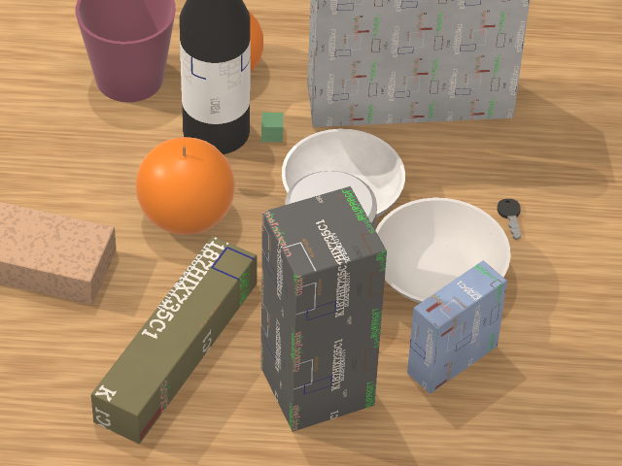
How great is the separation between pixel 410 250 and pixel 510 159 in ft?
0.476

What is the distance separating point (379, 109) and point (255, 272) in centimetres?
21.9

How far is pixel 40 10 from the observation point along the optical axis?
1983 millimetres

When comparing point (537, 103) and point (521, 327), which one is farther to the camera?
point (537, 103)

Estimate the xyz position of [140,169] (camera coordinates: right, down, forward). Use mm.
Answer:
(-144, -54, 1778)

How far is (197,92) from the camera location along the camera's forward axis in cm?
181.3

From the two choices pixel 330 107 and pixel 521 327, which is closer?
pixel 521 327

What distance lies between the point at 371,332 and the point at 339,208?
0.108 metres

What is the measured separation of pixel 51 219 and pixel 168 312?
0.480ft

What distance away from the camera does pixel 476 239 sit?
1.794 meters

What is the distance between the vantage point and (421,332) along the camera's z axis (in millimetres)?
1661

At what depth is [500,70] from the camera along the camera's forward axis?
6.089 ft

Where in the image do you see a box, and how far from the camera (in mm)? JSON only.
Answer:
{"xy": [321, 307], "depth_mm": 1566}

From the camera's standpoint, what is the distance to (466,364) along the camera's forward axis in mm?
1714

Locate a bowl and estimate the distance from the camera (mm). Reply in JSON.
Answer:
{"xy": [438, 245], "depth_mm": 1800}

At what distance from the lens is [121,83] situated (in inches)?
74.15

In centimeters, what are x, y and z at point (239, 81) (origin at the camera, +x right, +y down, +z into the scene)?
(-6.1, -13.1, 180.9)

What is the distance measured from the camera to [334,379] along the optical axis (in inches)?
64.68

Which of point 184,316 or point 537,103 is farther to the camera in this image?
point 537,103
